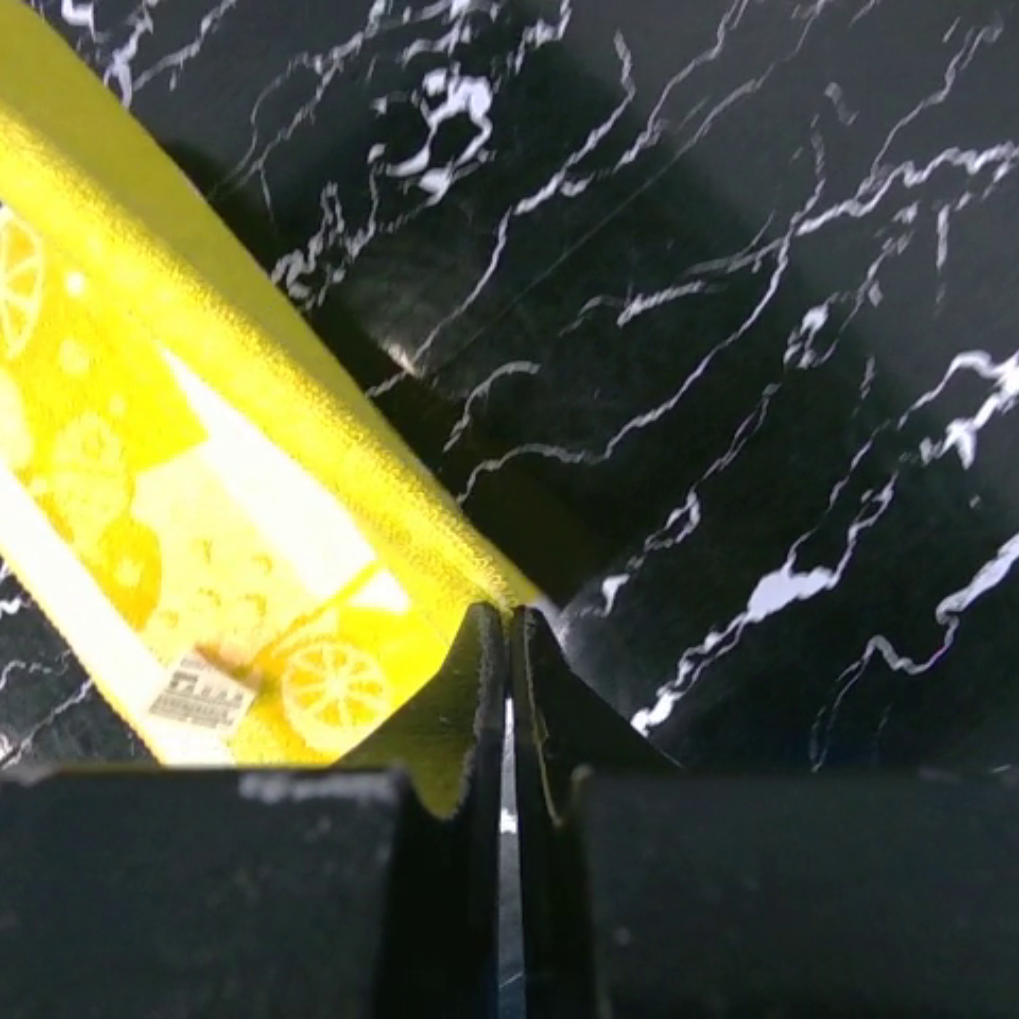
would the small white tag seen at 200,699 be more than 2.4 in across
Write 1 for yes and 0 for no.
0
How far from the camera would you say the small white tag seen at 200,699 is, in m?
0.261 m
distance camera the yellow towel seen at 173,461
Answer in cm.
28.5 cm
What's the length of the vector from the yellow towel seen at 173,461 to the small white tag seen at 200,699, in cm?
8.2 cm
